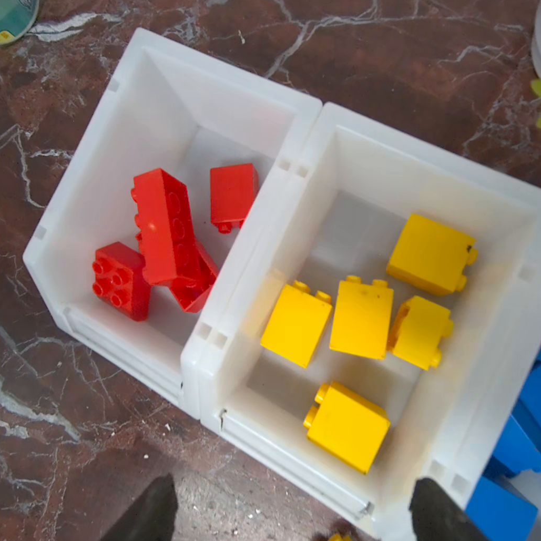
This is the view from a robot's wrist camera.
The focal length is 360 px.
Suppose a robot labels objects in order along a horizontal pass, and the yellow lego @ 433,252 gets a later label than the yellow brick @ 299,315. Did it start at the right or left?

left

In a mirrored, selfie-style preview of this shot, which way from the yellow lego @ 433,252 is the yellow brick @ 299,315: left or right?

right

